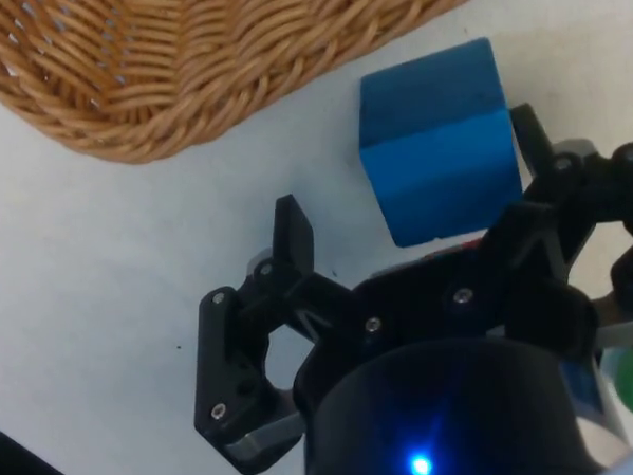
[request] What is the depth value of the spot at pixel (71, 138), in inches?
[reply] 7.9 in.
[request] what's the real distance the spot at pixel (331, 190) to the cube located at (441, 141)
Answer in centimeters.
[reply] 8.9 cm.
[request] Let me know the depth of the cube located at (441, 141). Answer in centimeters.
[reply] 21.1 cm.
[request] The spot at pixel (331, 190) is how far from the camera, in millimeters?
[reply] 292 mm.
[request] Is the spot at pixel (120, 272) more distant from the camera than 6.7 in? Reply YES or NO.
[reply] YES.
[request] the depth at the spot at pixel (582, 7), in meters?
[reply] 0.230 m.
